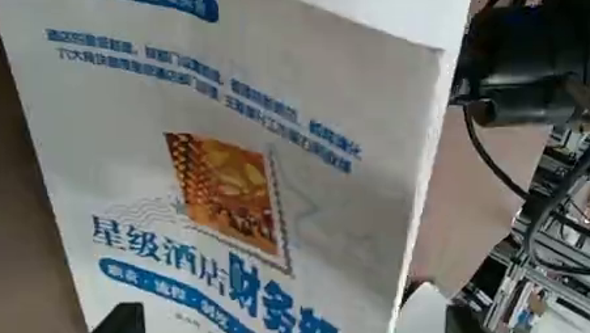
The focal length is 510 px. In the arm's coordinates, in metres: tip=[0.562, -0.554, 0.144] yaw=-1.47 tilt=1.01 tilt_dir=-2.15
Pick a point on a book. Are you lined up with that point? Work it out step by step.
Book: pixel (232, 66)
Where the gripper would land if lowered vertically: (145, 195)
Error right in the image ≈ 0.021 m
Error up in the image ≈ 0.061 m
Image right, in the arm's axes = (cos(yaw), sin(yaw)) = (cos(-1.47), sin(-1.47)) = (0.101, -0.995)
Image up, in the arm's axes = (-sin(yaw), cos(yaw)) = (0.995, 0.101)
Move = error right × image right + error up × image up = 0.021 × (0.101, -0.995) + 0.061 × (0.995, 0.101) = (0.063, -0.015) m
New position = tip + move = (0.562, -0.554) + (0.063, -0.015) = (0.625, -0.569) m
Length of the move = √(0.063² + (-0.015)²) = 0.065 m
Lined up (within 0.02 m)? 0.065 ≥ 0.02, so no
